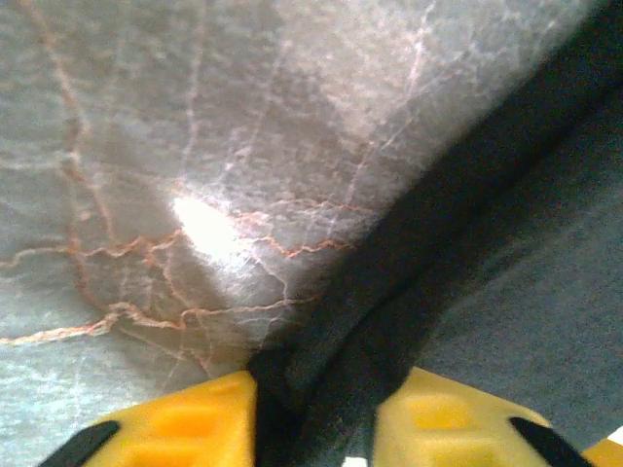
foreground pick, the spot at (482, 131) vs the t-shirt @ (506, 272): the spot at (482, 131)
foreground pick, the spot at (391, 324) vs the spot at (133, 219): the spot at (133, 219)
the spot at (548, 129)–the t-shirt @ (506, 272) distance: 3 cm
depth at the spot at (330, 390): 7 cm
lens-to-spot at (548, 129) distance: 6 cm
